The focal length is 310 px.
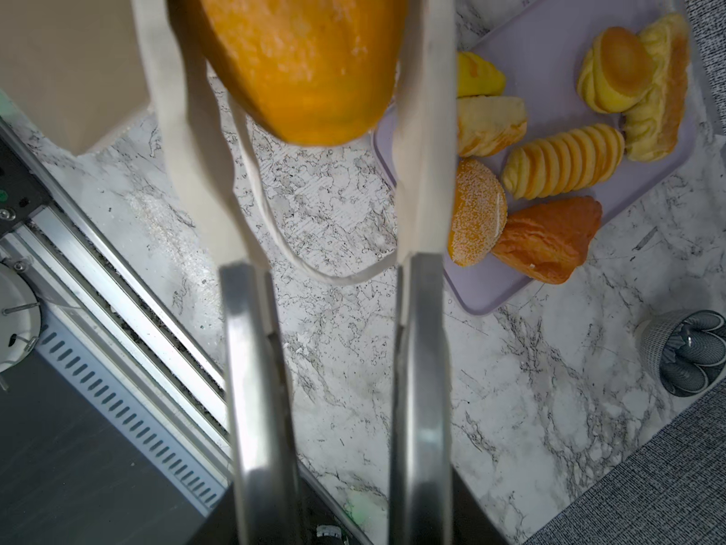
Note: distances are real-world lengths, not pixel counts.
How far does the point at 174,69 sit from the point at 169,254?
0.320 m

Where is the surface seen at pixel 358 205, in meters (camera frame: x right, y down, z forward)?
(-0.007, -0.075, 0.357)

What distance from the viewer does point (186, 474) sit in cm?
37.3

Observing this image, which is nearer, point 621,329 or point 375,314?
point 375,314

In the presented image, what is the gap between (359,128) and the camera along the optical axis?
0.078 metres

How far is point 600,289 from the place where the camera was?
451mm

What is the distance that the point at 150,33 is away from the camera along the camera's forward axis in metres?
0.057

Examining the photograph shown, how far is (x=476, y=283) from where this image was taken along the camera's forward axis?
406 millimetres

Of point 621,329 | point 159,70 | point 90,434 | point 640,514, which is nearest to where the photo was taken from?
point 159,70

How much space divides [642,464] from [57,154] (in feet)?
2.965

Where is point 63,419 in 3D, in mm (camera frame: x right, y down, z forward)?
(-339, 155, 331)

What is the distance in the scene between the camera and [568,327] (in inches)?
17.81

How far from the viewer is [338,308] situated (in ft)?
1.233

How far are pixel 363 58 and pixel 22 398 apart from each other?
1.582 feet

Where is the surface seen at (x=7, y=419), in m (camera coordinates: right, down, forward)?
(-0.391, 0.152, 0.319)

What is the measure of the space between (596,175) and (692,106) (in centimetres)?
20.6

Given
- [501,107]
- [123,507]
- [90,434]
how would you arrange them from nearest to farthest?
[501,107] < [90,434] < [123,507]

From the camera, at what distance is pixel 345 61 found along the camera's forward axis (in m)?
0.065

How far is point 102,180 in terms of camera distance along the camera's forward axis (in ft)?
0.978

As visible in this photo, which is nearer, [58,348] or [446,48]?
[446,48]

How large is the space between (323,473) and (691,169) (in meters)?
0.642

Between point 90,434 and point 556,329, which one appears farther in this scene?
point 556,329

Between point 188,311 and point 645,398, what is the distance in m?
0.679
